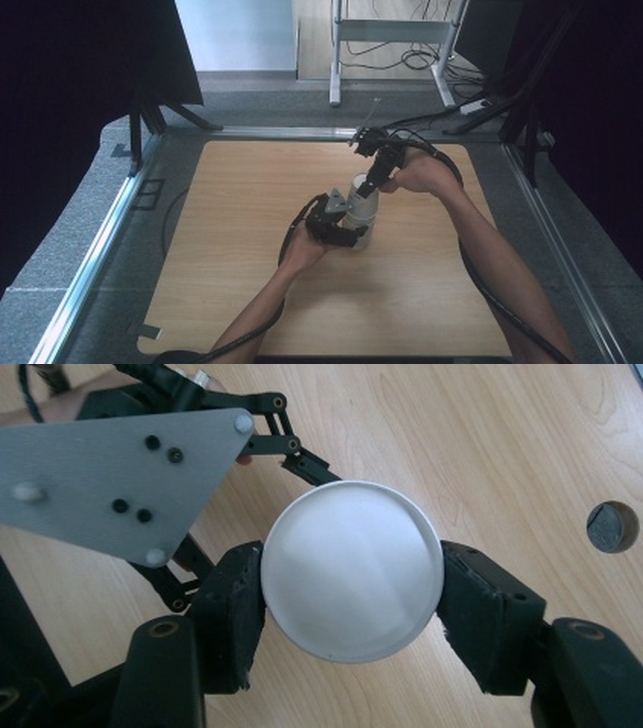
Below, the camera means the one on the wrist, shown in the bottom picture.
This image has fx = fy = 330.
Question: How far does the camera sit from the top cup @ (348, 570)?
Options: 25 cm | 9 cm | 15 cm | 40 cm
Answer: 9 cm

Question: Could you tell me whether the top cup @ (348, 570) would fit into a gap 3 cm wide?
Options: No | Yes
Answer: No

